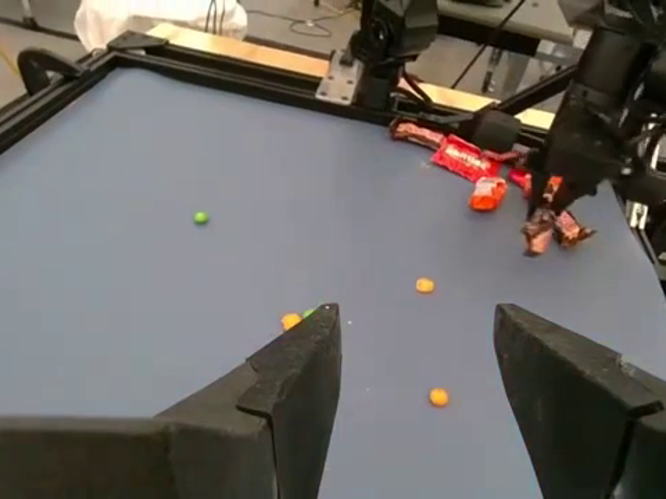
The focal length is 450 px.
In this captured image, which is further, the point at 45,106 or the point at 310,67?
the point at 310,67

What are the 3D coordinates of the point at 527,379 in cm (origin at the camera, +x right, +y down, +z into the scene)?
(3.8, 2.5, 8.3)

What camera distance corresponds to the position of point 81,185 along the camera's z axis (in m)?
0.480

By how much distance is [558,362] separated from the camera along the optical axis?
0.071 meters

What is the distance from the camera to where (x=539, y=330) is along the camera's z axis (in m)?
0.083

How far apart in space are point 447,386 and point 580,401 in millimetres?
309

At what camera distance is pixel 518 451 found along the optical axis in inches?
12.69

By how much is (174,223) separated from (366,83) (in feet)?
1.059

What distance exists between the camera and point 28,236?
1.386 ft

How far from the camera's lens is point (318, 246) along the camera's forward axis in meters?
0.454

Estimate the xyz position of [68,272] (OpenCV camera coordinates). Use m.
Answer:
(-0.221, 0.019, 0.400)

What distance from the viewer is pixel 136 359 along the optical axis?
34.8 cm

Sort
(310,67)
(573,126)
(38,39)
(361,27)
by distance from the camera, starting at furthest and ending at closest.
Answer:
1. (38,39)
2. (310,67)
3. (361,27)
4. (573,126)

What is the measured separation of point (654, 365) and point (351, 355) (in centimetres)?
28.7

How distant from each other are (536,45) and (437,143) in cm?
50.0

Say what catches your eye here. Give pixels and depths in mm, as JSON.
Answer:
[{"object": "table", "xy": [514, 270], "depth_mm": 460}]

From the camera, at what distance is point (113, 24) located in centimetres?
143.3
